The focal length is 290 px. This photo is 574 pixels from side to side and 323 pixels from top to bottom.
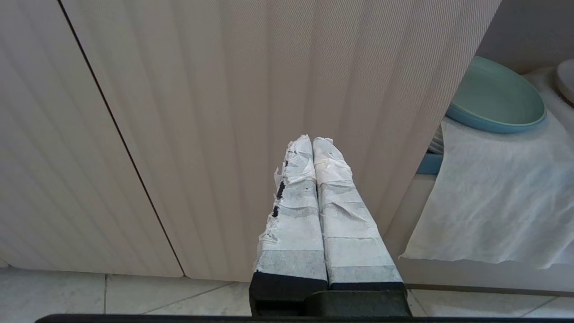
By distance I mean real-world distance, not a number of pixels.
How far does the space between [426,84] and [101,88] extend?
363mm

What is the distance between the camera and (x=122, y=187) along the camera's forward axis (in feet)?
1.489

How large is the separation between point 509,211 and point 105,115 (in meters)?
0.623

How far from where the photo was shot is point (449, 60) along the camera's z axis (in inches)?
11.69

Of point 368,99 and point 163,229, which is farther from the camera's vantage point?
point 163,229

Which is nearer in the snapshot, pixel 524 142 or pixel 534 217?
pixel 524 142

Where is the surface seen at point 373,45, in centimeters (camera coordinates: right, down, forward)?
(8.5, -11.8, 28.8)

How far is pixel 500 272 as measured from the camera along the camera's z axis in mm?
623

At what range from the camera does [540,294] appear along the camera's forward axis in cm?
69.0

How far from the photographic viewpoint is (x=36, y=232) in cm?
56.1

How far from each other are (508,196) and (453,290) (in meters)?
0.346

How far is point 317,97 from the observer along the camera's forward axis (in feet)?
1.082

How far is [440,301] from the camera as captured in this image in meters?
0.679

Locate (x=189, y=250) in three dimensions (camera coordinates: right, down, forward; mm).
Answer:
(-195, 170, 581)

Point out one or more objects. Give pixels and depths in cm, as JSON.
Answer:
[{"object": "ribbed cabinet door", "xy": [223, 111], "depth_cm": 34.7}]

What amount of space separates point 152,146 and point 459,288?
729 millimetres

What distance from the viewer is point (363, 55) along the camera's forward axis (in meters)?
0.295

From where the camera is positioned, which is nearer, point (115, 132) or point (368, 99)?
point (368, 99)
